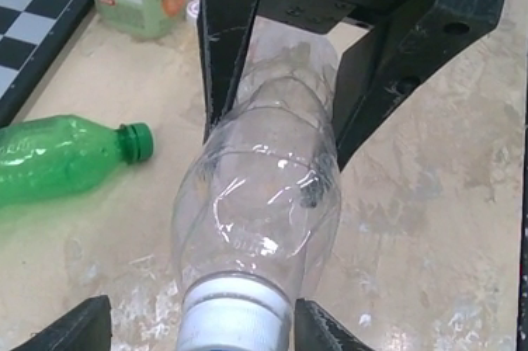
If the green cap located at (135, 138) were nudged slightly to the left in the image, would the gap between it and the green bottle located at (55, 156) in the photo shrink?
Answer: Yes
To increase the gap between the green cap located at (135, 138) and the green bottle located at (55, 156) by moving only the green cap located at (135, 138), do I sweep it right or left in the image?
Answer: Right
